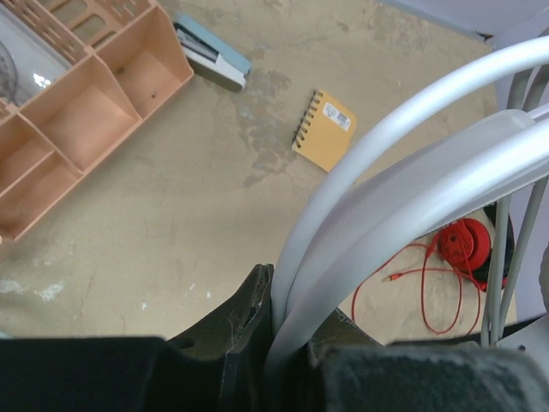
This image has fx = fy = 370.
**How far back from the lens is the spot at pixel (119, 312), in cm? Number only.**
40.4

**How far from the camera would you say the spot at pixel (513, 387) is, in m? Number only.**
0.030

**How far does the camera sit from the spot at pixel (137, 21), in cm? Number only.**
35.5

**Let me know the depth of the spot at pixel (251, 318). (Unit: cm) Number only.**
9.1

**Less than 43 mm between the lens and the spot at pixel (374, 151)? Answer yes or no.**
No.

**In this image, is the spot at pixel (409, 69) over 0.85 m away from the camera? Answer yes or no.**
No.

